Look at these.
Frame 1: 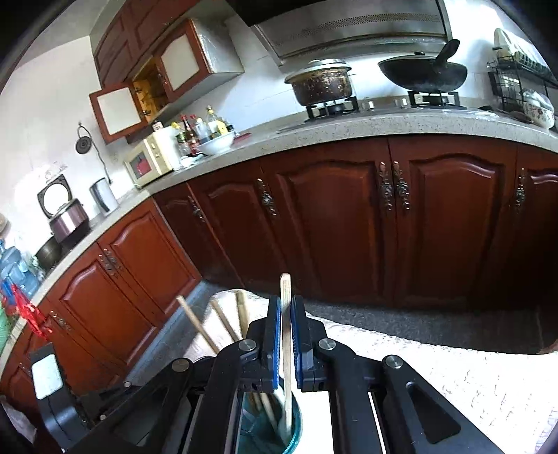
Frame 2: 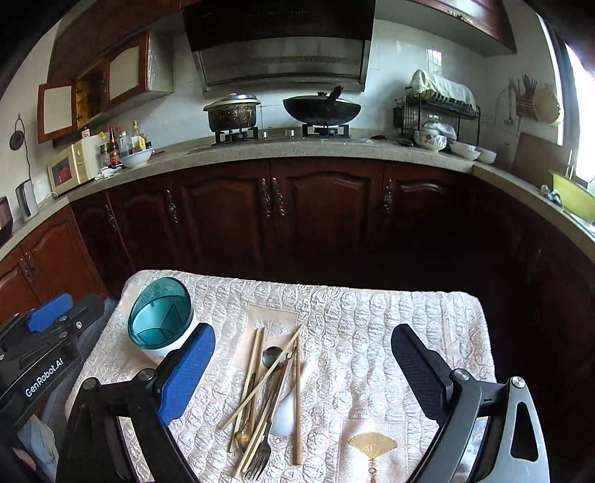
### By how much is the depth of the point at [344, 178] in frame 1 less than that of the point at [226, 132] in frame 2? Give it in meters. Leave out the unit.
0.328

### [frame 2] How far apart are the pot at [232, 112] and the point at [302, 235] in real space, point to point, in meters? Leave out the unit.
0.589

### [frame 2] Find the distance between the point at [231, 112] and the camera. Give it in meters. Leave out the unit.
0.748

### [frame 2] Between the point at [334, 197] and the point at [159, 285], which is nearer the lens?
point at [159, 285]

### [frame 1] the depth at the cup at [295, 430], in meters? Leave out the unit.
0.143

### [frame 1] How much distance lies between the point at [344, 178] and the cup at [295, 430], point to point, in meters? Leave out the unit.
0.588

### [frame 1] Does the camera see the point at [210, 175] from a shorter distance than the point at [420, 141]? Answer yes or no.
no

